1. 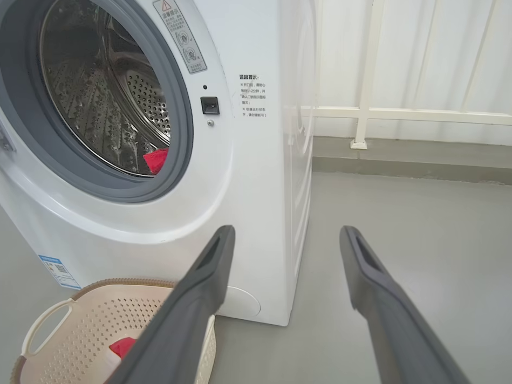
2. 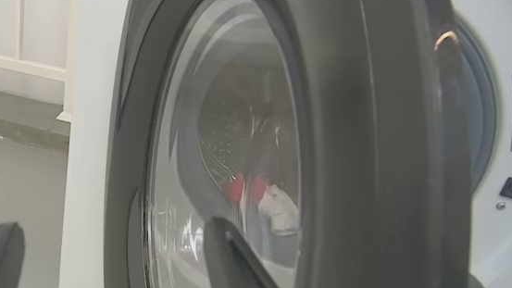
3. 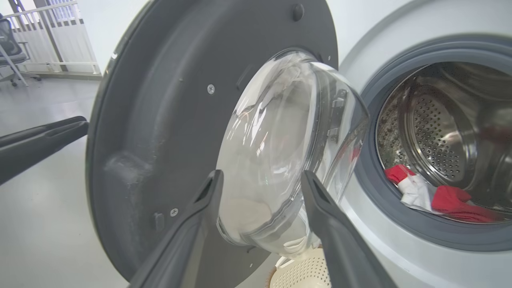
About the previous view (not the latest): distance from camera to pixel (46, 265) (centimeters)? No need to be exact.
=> Pixel (46, 265) lies at roughly 86 centimetres from the camera.
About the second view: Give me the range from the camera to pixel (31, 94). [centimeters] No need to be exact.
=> The depth of pixel (31, 94) is 133 centimetres.
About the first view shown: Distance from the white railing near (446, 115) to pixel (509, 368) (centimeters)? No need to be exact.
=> Straight-line distance, pixel (509, 368) to the white railing near (446, 115): 85 centimetres.
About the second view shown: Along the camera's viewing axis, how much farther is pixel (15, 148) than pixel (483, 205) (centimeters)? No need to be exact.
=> The camera's distance to pixel (15, 148) is greater than its distance to pixel (483, 205) by 70 centimetres.
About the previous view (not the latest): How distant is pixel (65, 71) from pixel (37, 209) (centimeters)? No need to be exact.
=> The distance from pixel (37, 209) to pixel (65, 71) is 42 centimetres.
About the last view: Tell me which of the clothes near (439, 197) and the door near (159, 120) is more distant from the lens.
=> Comparing the door near (159, 120) and the clothes near (439, 197), the more distant object is the clothes.
